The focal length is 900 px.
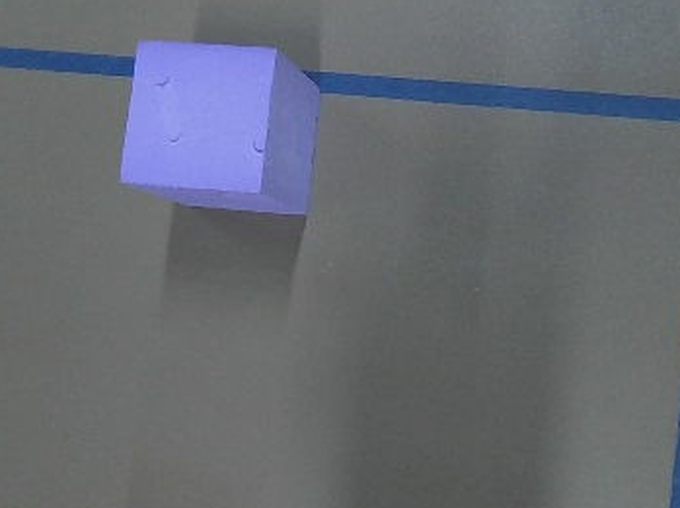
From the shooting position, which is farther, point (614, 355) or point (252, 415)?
point (252, 415)

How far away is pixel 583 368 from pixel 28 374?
263 mm

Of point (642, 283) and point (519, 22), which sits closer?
point (642, 283)

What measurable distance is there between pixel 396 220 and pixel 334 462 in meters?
0.11

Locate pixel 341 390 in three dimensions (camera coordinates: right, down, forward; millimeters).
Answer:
(1, 62, 408)

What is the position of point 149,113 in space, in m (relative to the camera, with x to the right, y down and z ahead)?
(-0.077, -0.057, 0.381)

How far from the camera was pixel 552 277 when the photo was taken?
1.274 ft

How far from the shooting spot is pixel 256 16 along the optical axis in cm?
44.0

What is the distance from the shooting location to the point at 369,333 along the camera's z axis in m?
0.41

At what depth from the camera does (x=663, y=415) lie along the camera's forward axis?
369 millimetres

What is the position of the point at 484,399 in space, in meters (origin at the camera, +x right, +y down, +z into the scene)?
(0.063, 0.064, 0.390)

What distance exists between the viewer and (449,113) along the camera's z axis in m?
0.41

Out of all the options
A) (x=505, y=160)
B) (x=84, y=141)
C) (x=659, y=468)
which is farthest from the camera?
(x=84, y=141)

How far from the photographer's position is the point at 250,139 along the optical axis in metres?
0.37

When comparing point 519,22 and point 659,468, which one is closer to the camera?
point 659,468

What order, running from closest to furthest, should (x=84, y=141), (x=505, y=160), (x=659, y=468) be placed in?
(x=659, y=468), (x=505, y=160), (x=84, y=141)

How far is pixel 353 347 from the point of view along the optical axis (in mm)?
409

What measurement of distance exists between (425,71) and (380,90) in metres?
0.02

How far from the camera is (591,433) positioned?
1.235 ft

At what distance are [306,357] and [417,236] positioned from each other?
0.07 m

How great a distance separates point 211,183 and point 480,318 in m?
0.13

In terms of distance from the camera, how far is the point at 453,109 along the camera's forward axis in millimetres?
409

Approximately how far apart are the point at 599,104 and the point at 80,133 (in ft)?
0.82
